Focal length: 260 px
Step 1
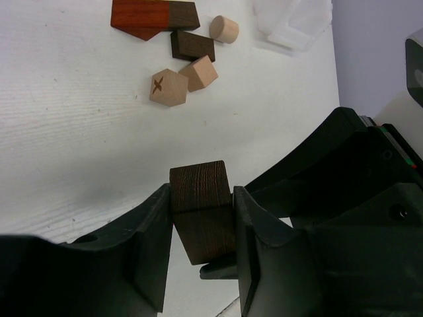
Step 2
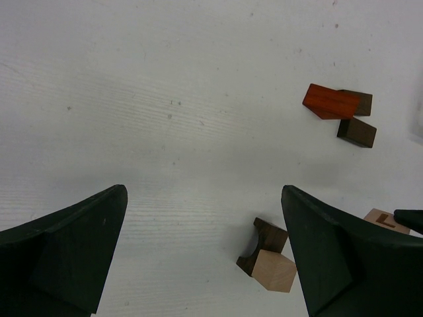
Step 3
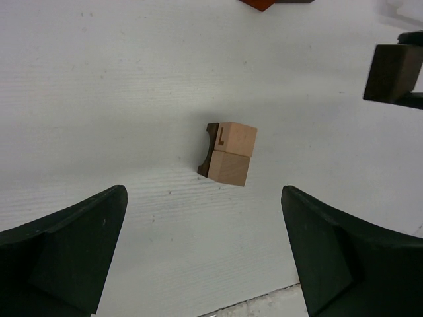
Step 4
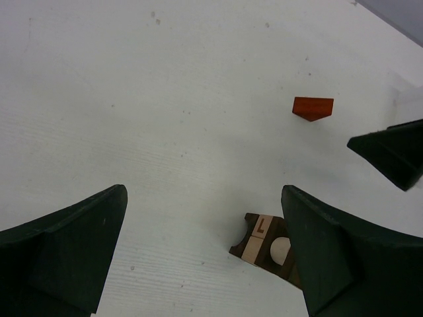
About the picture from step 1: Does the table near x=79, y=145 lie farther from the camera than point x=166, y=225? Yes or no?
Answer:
yes
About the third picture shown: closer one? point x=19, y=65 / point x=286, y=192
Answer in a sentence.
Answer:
Comparing how far point x=19, y=65 and point x=286, y=192 are from the camera, the nearer is point x=286, y=192.
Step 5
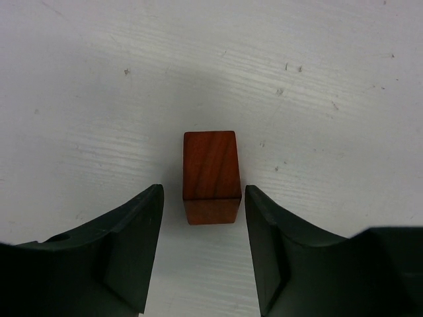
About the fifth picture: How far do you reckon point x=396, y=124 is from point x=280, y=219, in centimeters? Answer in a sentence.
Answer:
The real-world distance between point x=396, y=124 and point x=280, y=219 is approximately 11.4 centimetres.
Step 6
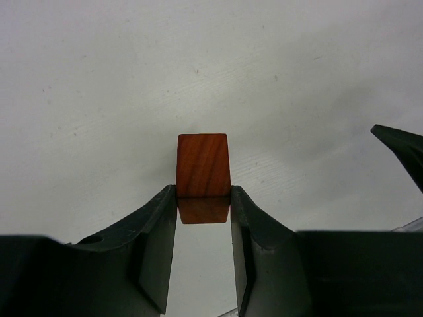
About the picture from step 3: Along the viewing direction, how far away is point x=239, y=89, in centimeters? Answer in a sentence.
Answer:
Point x=239, y=89 sits 31.1 centimetres from the camera.
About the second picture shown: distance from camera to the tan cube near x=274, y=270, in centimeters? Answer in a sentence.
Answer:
In camera coordinates, the tan cube near x=274, y=270 has a depth of 25.3 centimetres.
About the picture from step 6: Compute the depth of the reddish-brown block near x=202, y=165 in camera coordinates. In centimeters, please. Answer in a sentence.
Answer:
The photo places the reddish-brown block near x=202, y=165 at a depth of 14.6 centimetres.
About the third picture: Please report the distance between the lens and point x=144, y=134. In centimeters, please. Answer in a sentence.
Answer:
From where the picture was taken, point x=144, y=134 is about 27.3 centimetres away.
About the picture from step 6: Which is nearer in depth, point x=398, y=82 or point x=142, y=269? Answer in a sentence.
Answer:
Of the two, point x=398, y=82 and point x=142, y=269, the one nearest the camera is point x=142, y=269.
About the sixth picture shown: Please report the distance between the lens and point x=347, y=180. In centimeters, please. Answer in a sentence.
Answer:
The depth of point x=347, y=180 is 36.7 centimetres.
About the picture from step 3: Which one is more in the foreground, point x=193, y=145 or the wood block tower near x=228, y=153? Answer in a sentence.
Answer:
In the depth comparison of point x=193, y=145 and the wood block tower near x=228, y=153, the closer one is the wood block tower near x=228, y=153.
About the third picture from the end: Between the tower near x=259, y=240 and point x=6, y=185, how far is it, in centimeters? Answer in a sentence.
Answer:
A string stretched from point x=6, y=185 to the tower near x=259, y=240 would measure 27.5 centimetres.
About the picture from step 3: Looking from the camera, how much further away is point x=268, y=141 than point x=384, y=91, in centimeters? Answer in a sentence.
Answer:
The depth gap between point x=384, y=91 and the farther point x=268, y=141 is 17.5 centimetres.
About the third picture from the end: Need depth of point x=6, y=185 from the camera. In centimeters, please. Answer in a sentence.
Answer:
Measured from the camera, point x=6, y=185 is 25.4 centimetres away.
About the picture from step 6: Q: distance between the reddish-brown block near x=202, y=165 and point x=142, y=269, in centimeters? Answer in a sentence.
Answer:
The vector from the reddish-brown block near x=202, y=165 to point x=142, y=269 has a length of 7.7 centimetres.
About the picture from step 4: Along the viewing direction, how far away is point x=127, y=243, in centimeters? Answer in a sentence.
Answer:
Point x=127, y=243 is at a depth of 29.3 centimetres.
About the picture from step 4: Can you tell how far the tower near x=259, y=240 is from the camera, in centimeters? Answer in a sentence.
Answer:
In camera coordinates, the tower near x=259, y=240 has a depth of 30.3 centimetres.
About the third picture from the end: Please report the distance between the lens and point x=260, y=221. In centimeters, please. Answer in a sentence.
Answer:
Seen from the camera, point x=260, y=221 lies at a depth of 32.4 centimetres.
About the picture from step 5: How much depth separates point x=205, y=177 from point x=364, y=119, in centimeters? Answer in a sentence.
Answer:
The camera's distance to point x=364, y=119 is greater than its distance to point x=205, y=177 by 2.2 centimetres.
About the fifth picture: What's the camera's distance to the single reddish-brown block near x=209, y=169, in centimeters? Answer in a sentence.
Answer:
By my estimate, the single reddish-brown block near x=209, y=169 is 13.1 centimetres from the camera.
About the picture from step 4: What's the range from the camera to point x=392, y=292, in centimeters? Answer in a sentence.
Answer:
Relative to the camera, point x=392, y=292 sits at a depth of 6.1 centimetres.
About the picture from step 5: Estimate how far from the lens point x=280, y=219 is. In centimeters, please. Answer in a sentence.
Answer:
Seen from the camera, point x=280, y=219 lies at a depth of 9.2 centimetres.
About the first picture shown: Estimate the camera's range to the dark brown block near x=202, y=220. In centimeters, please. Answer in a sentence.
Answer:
The z-distance from the camera to the dark brown block near x=202, y=220 is 13.3 centimetres.
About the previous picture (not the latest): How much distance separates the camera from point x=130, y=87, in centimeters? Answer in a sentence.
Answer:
In camera coordinates, point x=130, y=87 has a depth of 14.1 centimetres.
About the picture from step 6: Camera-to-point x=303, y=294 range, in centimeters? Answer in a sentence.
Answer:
The estimated depth of point x=303, y=294 from the camera is 3.7 centimetres.
